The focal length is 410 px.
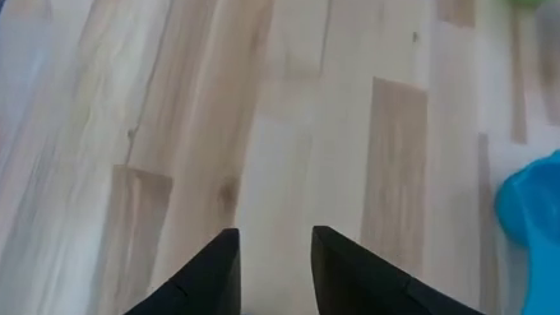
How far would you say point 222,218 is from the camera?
0.879 ft

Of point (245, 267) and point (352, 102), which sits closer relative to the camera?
point (245, 267)

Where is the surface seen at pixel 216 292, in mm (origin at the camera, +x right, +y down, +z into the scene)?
(-11, 22, 67)

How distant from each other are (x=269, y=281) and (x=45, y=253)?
139 mm

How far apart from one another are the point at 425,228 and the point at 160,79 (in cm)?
21.7

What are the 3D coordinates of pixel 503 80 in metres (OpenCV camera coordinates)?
(0.188, -0.065, 0.373)

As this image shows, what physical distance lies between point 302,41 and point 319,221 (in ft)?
0.469

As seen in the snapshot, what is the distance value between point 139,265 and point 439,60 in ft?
0.945

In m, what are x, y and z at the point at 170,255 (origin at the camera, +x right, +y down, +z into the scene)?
(-0.069, 0.061, 0.251)

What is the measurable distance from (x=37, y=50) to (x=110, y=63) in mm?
50

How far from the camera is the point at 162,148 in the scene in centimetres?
27.3

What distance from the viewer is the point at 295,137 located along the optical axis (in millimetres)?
302

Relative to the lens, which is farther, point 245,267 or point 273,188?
point 273,188

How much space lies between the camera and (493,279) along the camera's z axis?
30.6 cm

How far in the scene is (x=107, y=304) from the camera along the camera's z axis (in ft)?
0.761

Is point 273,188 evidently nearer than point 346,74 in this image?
Yes

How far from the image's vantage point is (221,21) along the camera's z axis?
0.319m

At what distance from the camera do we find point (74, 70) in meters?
0.274

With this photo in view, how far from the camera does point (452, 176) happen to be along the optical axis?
32.6 centimetres

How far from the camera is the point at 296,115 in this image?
0.308 meters

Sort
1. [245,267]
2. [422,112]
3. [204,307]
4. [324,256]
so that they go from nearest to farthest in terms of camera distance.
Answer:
[204,307], [324,256], [245,267], [422,112]

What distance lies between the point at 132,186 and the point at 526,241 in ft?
0.882

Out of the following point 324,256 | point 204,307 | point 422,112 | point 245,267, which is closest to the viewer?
point 204,307
